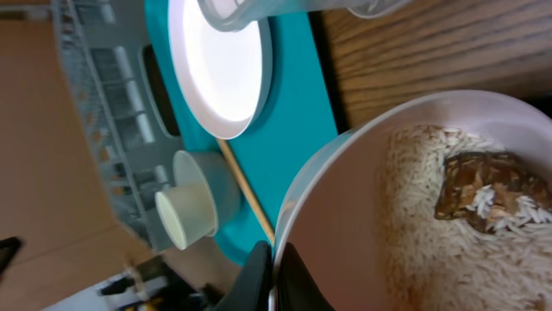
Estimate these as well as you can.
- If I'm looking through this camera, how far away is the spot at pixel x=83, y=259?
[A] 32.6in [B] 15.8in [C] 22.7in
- A
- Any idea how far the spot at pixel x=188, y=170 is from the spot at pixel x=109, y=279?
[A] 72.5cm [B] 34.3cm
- A
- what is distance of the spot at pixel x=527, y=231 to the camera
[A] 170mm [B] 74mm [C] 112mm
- C
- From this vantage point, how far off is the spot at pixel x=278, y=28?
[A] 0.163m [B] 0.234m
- B
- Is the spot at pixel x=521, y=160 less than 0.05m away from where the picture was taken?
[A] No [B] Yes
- A
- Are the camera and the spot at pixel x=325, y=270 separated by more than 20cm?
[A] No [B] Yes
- A
